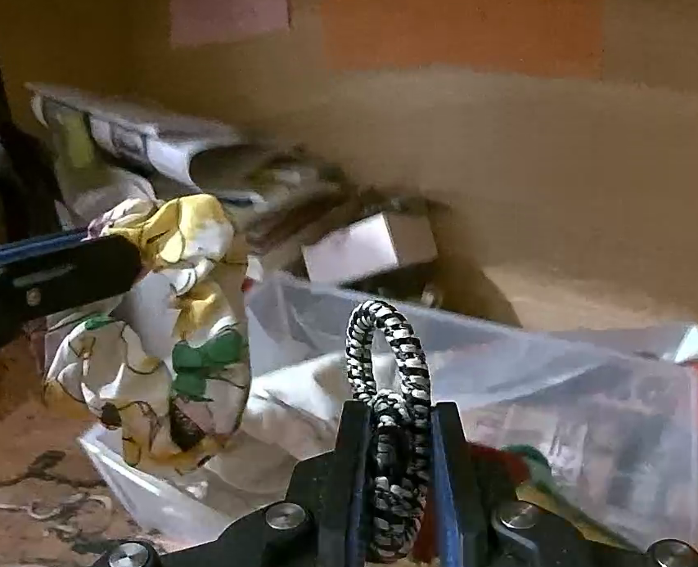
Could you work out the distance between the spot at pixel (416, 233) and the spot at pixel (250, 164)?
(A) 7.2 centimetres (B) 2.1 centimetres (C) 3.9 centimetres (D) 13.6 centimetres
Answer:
(D)
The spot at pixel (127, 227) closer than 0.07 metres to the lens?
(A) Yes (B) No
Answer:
(B)
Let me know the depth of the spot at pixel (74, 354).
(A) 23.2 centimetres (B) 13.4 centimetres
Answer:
(B)
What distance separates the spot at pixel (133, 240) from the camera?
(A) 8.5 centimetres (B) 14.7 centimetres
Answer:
(B)
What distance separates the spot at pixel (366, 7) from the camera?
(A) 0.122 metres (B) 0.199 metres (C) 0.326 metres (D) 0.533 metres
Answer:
(C)
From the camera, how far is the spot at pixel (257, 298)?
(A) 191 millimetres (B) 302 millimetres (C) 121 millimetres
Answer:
(B)
